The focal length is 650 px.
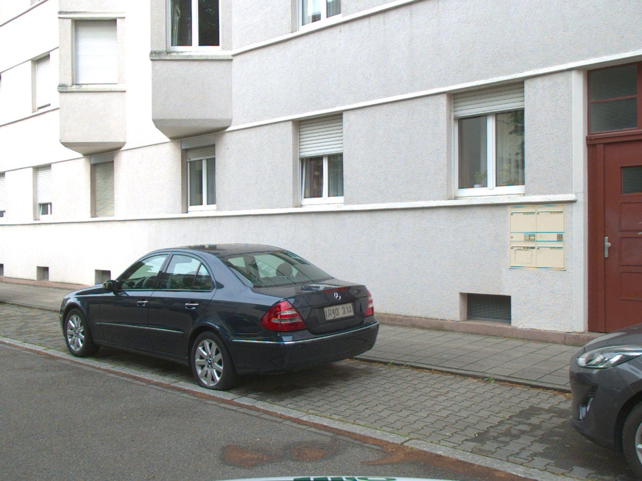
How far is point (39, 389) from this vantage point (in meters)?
6.96

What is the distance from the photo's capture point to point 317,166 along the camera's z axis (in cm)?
1212

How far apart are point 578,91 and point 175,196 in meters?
8.77

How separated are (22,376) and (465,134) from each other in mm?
7052

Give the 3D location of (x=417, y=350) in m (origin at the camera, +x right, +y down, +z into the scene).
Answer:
(1.24, 1.35, 8.34)

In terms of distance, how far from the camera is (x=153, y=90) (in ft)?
41.7

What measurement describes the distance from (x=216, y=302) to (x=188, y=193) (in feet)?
25.1

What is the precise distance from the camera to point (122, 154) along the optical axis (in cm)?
1558

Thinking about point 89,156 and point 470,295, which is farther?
point 89,156

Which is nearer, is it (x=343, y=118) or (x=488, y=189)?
(x=488, y=189)

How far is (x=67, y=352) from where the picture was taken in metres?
9.03

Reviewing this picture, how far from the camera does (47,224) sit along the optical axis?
1827cm

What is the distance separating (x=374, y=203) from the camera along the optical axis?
10487mm

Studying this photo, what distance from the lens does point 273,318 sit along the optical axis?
628 cm

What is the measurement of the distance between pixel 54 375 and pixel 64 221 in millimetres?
10869

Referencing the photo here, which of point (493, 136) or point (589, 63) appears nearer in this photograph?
point (589, 63)

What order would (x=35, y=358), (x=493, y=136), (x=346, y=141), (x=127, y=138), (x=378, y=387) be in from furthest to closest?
(x=127, y=138) > (x=346, y=141) > (x=493, y=136) > (x=35, y=358) > (x=378, y=387)

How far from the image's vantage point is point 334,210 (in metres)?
11.0

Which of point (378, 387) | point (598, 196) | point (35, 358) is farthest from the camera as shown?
point (35, 358)

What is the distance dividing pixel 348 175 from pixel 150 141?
601 cm

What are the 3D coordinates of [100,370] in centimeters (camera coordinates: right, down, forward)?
(-269, 152, 790)

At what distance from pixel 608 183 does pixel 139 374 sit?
620 cm

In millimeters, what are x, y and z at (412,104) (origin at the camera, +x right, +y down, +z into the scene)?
(1404, -1993, 9960)
